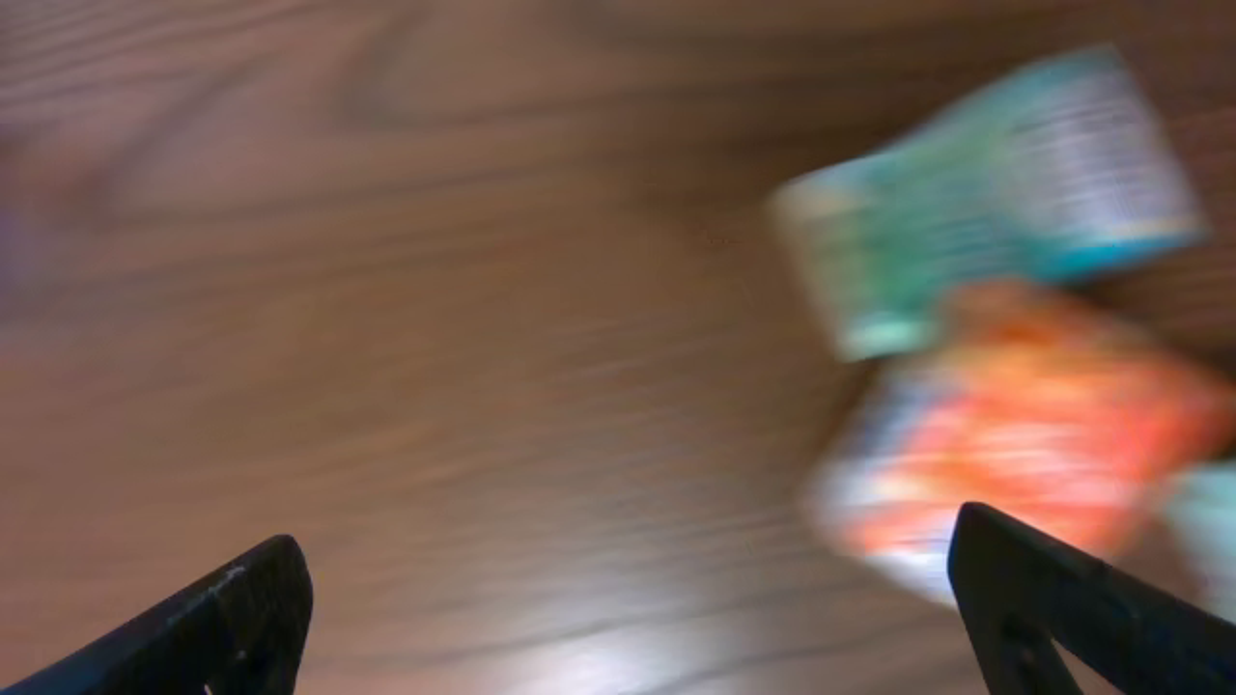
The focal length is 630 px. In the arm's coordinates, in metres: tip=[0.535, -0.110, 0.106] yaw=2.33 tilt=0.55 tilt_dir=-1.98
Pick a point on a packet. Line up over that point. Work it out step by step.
Packet: pixel (1032, 190)
Spot straight below the gripper: (693, 476)
Error right in the picture: about 0.089 m
Error up in the picture: about 0.077 m
Picture right, in the arm's axes = (cos(yaw), sin(yaw)) = (cos(2.33), sin(2.33)) = (-0.688, 0.725)
Picture up, in the arm's axes = (-sin(yaw), cos(yaw)) = (-0.725, -0.688)
Move = error right * picture right + error up * picture up = 0.089 * (-0.688, 0.725) + 0.077 * (-0.725, -0.688) = (-0.117, 0.012) m
Goal = tip + move = (0.535, -0.110) + (-0.117, 0.012) = (0.418, -0.098) m
Distance to move = sqrt((-0.117)^2 + 0.012^2) = 0.118 m
Already lined up (within 0.02 m)? 0.118 >= 0.02, so no
